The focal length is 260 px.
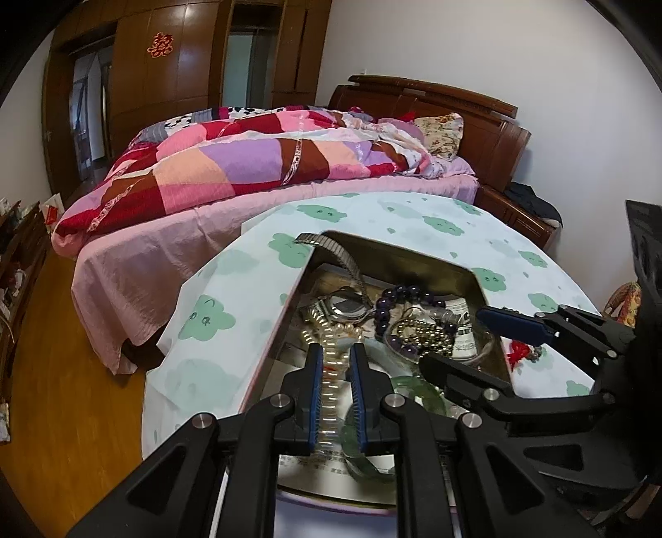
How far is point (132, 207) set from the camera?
49.5 cm

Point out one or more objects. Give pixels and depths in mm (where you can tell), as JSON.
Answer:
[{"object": "cloth", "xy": [413, 215], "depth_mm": 371}, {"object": "patchwork quilt", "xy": [248, 166], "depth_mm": 667}, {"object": "red tassel", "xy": [519, 352], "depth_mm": 186}, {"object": "metal tin", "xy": [413, 255], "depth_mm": 219}, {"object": "metal band", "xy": [345, 306]}, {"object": "pearl strand", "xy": [331, 373]}]

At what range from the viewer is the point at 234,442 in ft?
0.21

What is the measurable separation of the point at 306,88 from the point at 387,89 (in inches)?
57.34

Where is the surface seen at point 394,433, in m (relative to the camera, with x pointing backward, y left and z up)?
(-0.067, -0.018, -0.045)

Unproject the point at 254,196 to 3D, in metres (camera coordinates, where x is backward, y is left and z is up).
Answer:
(-0.686, 0.231, 0.259)

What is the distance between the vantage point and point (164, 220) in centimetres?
54.4

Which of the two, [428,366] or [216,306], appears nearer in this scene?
[428,366]

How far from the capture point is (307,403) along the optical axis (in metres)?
0.08

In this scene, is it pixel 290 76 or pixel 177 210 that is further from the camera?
pixel 290 76

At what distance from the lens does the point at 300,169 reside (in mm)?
764

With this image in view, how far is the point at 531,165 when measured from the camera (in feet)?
3.90

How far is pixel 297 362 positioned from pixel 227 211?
1.965 feet

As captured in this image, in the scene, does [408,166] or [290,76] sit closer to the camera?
[408,166]

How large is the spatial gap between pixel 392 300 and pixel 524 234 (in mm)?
1403

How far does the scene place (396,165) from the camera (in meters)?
1.04

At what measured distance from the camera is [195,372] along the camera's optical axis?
14.5 cm

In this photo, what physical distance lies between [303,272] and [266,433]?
0.399 ft
